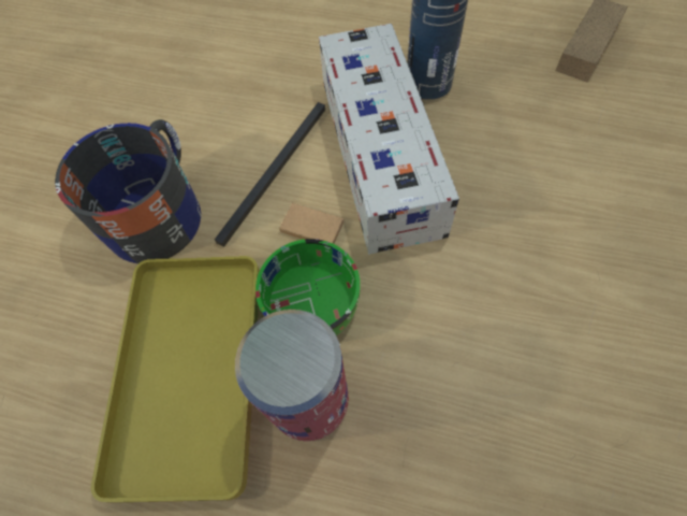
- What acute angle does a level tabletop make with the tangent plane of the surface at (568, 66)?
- 90 degrees.
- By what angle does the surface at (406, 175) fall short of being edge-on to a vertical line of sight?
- 90 degrees.
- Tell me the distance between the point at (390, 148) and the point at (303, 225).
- 11.0 cm.
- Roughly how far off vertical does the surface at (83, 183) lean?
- 0 degrees.
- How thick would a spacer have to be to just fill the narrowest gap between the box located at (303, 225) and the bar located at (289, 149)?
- 3.6 cm.
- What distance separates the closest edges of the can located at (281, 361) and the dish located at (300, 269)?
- 1.0 cm.
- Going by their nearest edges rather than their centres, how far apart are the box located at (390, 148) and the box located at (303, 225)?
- 1.5 cm.
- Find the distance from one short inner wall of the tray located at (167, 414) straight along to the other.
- 19.7 cm.
